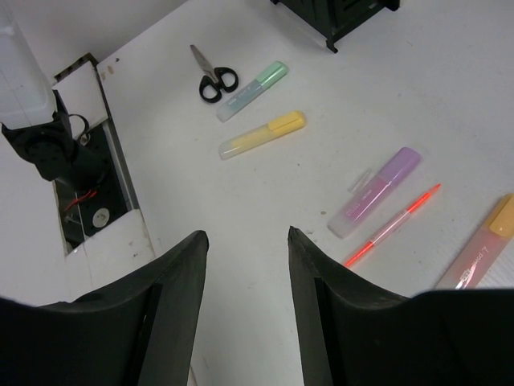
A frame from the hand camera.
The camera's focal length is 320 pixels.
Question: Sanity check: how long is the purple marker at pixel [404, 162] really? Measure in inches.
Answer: 5

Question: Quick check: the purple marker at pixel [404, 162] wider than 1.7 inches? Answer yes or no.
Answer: No.

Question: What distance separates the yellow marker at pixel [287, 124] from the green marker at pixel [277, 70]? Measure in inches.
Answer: 4

